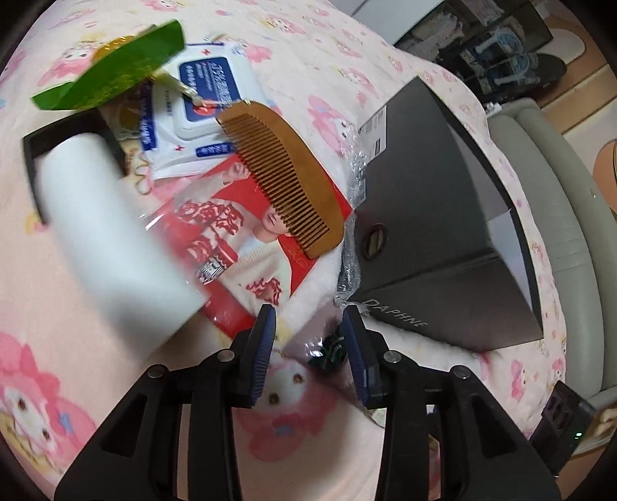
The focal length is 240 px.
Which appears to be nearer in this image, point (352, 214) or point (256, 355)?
point (256, 355)

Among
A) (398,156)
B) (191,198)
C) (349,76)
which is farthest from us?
(349,76)

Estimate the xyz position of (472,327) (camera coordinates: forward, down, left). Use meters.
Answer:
(0.165, 0.068, -0.148)

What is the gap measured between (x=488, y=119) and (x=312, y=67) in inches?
52.06

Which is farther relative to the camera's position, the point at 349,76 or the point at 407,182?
the point at 349,76

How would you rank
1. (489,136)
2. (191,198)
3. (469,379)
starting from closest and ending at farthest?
(469,379) < (191,198) < (489,136)

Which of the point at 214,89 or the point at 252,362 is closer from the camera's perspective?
the point at 252,362

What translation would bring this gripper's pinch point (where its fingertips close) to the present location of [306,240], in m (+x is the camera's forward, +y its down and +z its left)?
(0.020, -0.042, 0.000)

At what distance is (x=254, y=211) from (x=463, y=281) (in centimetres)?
12.3

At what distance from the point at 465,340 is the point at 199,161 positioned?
11.53 inches

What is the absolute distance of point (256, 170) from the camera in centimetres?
13.7

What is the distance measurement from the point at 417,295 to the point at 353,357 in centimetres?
6.4

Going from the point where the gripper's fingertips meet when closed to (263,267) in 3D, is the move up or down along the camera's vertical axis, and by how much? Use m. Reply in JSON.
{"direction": "up", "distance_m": 0.026}

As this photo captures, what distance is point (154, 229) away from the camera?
9.7cm

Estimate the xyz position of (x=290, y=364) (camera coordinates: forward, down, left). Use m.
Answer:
(0.121, 0.063, 0.009)

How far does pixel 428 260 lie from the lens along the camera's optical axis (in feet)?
0.357

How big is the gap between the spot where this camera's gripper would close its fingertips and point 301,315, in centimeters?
0.8

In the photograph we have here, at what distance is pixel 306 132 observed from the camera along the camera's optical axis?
19.1 cm

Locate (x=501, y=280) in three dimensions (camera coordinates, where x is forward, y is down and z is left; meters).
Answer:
(0.097, 0.016, -0.107)

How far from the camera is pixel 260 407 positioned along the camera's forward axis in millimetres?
104

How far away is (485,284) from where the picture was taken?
10.3 cm

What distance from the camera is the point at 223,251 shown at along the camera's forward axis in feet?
0.386

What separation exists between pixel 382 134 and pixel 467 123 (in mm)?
742

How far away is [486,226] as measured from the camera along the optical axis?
0.084 m

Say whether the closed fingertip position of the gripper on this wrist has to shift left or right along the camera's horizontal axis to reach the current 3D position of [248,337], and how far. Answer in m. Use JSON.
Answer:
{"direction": "left", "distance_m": 0.023}

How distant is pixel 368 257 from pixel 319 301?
4.3 centimetres

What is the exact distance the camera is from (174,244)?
10.2cm
